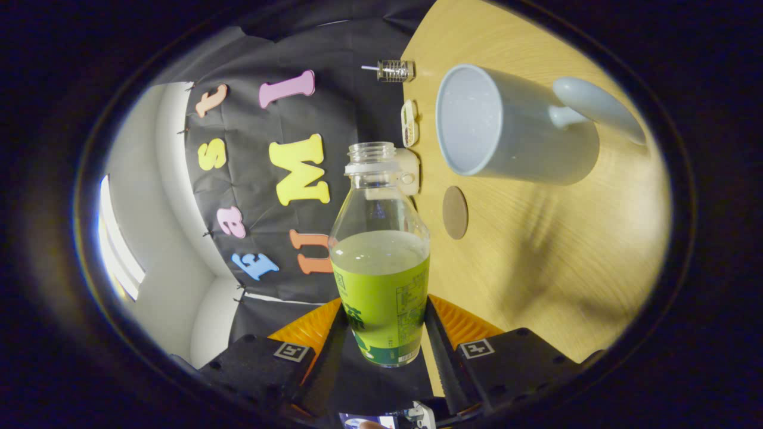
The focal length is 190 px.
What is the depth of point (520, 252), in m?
0.16
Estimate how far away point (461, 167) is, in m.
0.09
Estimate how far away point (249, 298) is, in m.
1.03
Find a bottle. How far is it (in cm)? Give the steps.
Pixel: (380, 233)
Edges: (329, 254), (428, 254)
Size in pixels = 428 - 329 = 99 px
Actual size ≈ 5.3 cm
Depth = focal length · actual size / size in pixels = 190 · 5.3 / 99 = 10.2 cm
